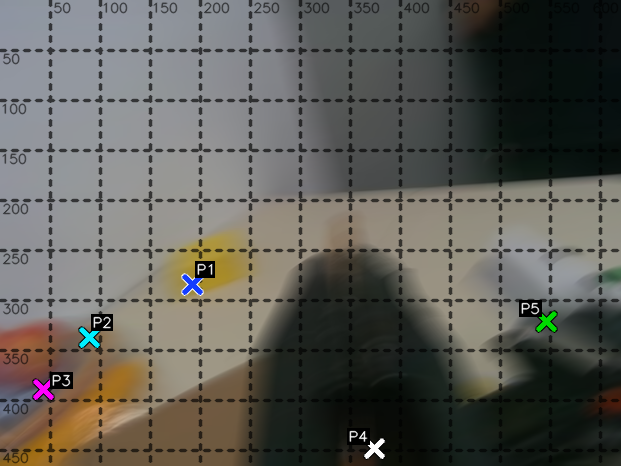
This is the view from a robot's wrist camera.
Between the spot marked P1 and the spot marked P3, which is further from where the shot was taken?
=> The spot marked P1.
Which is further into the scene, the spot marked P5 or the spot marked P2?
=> The spot marked P2.
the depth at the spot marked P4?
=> Approx. 6.2 cm.
